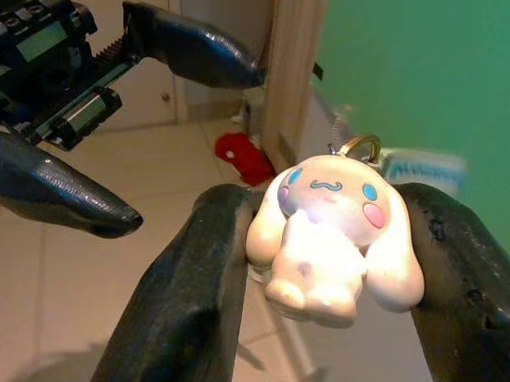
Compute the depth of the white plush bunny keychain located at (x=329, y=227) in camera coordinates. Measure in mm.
Roughly 76 mm
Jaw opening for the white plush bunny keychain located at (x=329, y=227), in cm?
Roughly 3.4 cm
